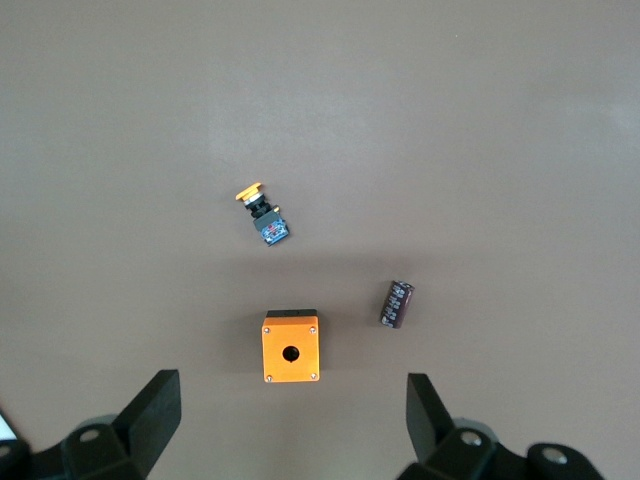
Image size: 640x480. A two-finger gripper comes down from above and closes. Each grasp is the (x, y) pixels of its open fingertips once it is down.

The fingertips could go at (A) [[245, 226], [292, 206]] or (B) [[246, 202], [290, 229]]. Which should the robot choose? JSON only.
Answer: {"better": "A", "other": "finger_hits_object"}

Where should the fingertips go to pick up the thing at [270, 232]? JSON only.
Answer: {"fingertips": [[248, 224], [285, 201]]}

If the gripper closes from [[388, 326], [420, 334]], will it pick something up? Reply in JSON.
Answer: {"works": false, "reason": "finger_hits_object"}

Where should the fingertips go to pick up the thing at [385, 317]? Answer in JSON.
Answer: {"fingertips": [[379, 297], [411, 307]]}

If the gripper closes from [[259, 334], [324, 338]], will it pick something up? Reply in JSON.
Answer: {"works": true}

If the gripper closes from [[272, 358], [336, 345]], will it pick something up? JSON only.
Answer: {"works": false, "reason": "finger_hits_object"}

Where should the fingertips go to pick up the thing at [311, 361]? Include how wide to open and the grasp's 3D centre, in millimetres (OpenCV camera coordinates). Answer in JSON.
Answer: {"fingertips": [[259, 345], [325, 342]], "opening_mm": 90, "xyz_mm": [-41, 139, 525]}

